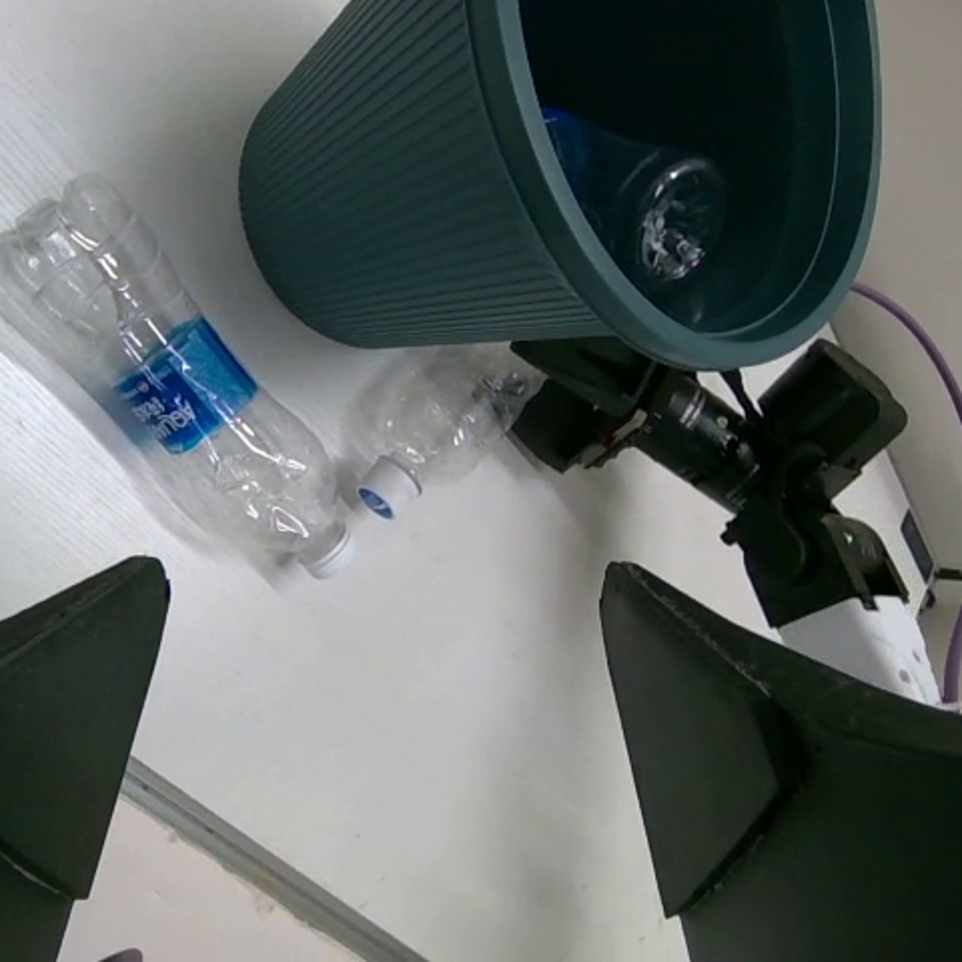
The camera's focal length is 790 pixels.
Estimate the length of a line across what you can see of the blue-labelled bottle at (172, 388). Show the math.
Real size ≈ 22.4 cm
Opposite edges: (27, 213), (328, 575)
Apparent size = √((328 - 27)² + (575 - 213)²) = 471 px
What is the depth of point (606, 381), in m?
0.462
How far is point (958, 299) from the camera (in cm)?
72.4
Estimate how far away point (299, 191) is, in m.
0.368
